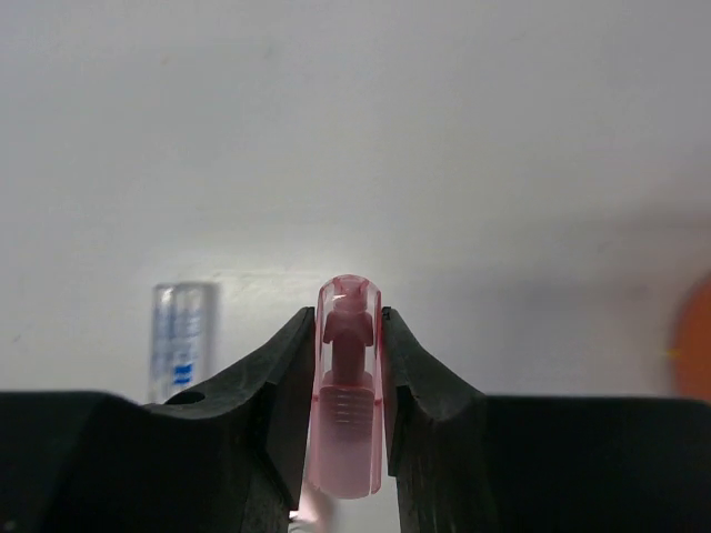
The z-distance from the camera to the surface at (x=184, y=48) is thirteen inches.
The camera's distance to the surface at (x=30, y=66) comes out to thirteen inches.
The surface at (x=148, y=89) is at a depth of thirteen inches.
In camera coordinates, the surface at (x=382, y=59) has a depth of twelve inches.
Ranking the surface at (x=512, y=46) and the surface at (x=427, y=401) by depth, the farther comes out as the surface at (x=512, y=46).
Measured from the camera, the surface at (x=379, y=212) is twelve inches away.
The direct distance between the surface at (x=512, y=46) and the surface at (x=148, y=89) works out to eleven inches.
